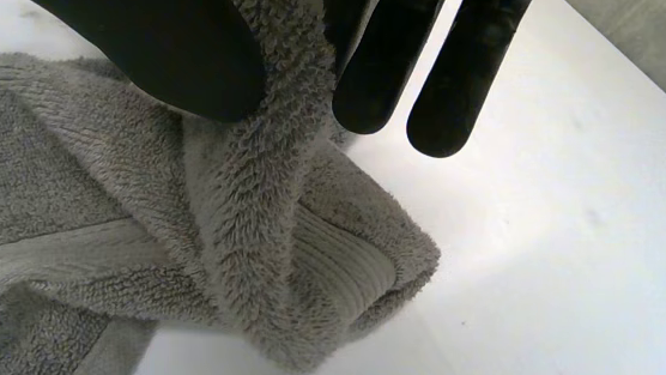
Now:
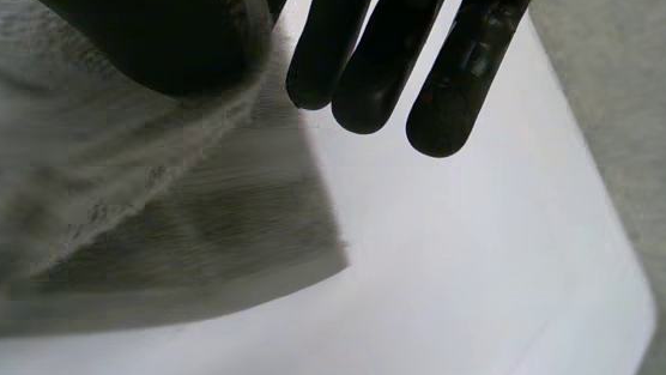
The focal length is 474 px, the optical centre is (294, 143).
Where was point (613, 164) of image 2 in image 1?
out of view
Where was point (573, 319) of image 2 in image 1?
out of view
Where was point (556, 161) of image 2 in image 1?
out of view
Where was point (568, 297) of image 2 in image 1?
out of view
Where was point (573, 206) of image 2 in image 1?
out of view
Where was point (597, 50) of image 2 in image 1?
out of view
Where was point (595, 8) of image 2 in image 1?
out of view
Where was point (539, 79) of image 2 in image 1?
out of view
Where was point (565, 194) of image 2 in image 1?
out of view
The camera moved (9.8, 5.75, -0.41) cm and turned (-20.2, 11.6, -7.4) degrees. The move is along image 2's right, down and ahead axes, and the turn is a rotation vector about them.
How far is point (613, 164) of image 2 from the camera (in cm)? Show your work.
Match in image 1: out of view, so can't triangulate
Estimated depth ≈ 59.5 cm
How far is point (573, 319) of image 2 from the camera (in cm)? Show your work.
Match in image 1: out of view, so can't triangulate
Estimated depth ≈ 51.8 cm
